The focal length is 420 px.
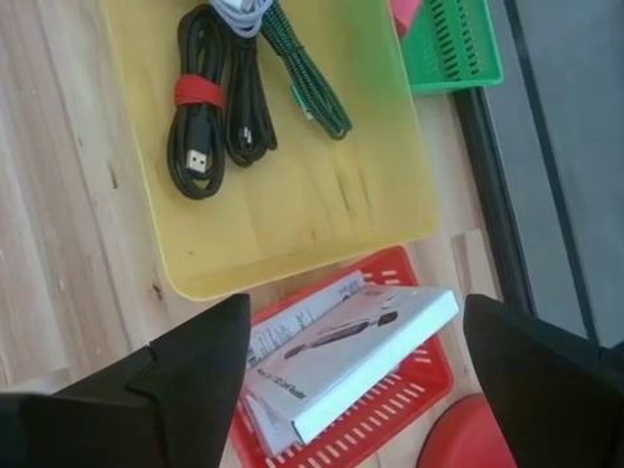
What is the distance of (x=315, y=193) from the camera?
33.0 centimetres

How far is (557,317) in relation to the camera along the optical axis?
169.9cm

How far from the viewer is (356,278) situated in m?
0.317

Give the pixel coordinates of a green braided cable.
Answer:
(306, 78)

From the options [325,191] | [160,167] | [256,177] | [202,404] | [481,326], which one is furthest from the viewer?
[325,191]

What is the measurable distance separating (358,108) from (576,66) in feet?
6.737

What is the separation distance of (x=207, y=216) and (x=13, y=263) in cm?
11.5

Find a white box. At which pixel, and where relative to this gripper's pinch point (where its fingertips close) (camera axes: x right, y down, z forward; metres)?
(355, 341), offset (0.012, 0.041, 0.130)

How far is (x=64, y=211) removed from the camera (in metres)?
0.256

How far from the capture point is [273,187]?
0.315 m

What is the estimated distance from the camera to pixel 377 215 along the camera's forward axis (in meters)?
0.344

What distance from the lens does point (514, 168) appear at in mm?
1658

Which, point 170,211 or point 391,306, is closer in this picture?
point 391,306

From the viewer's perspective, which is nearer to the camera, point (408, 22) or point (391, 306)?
point (391, 306)

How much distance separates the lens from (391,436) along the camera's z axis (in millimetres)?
273

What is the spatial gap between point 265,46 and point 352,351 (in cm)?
23.6

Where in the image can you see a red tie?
[196,90]

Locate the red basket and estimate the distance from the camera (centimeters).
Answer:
(382, 398), 30.3 centimeters

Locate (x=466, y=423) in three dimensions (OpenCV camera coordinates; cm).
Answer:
(12.9, 15.8, 34.7)

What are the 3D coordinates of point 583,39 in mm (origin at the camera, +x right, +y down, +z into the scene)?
(1266, -907, 1935)

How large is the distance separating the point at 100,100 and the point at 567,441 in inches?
11.59
